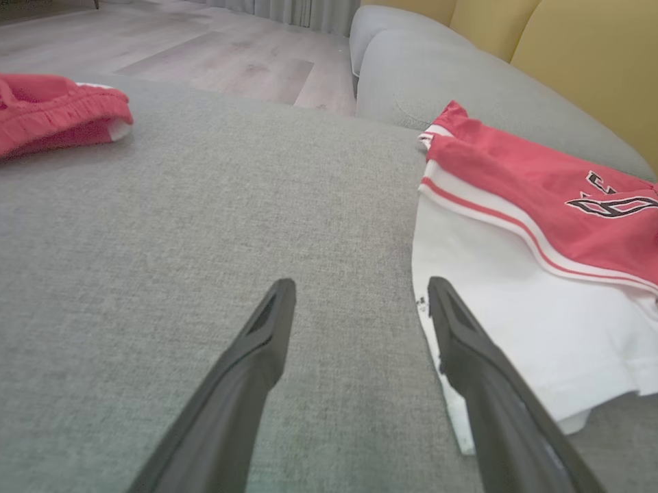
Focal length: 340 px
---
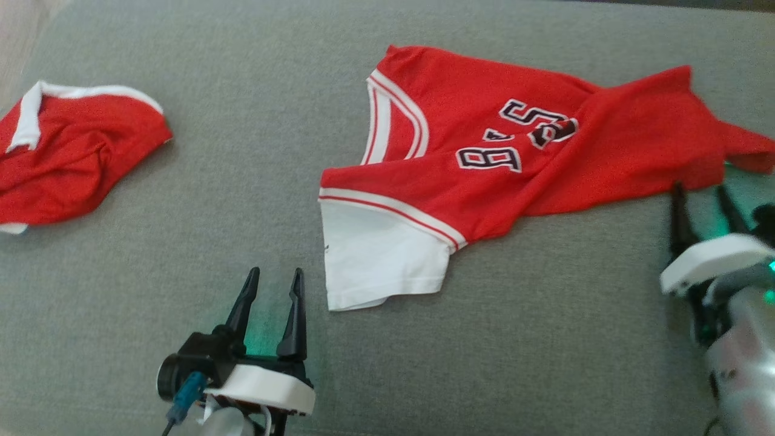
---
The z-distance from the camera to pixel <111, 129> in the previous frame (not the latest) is 22 centimeters.
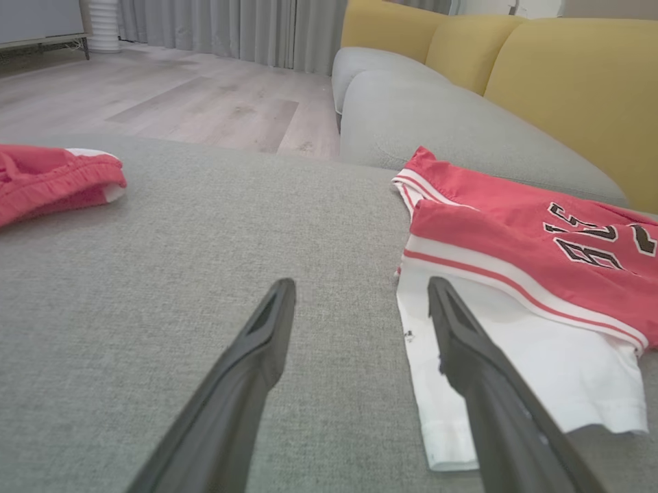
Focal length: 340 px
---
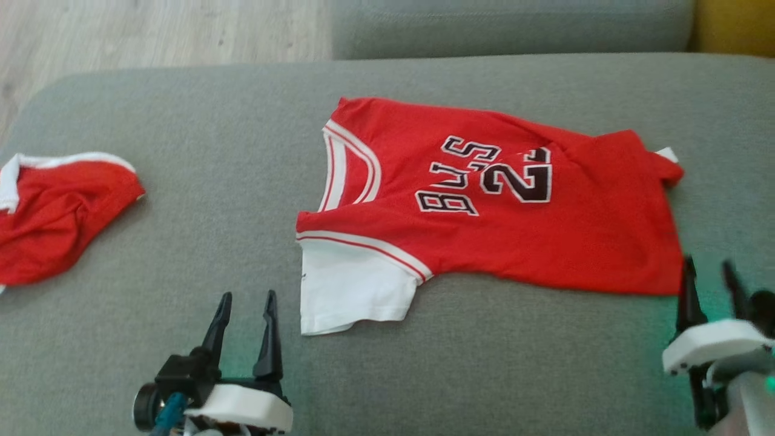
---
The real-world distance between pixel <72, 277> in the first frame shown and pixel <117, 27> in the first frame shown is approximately 244 centimeters.
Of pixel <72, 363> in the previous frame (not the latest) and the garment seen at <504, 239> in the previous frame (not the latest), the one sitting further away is the garment seen at <504, 239> in the previous frame (not the latest).
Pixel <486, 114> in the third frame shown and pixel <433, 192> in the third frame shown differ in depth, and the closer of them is pixel <433, 192> in the third frame shown.
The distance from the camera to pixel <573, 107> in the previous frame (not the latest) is 88 centimeters.
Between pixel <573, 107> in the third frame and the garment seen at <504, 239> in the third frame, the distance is 98 centimeters.
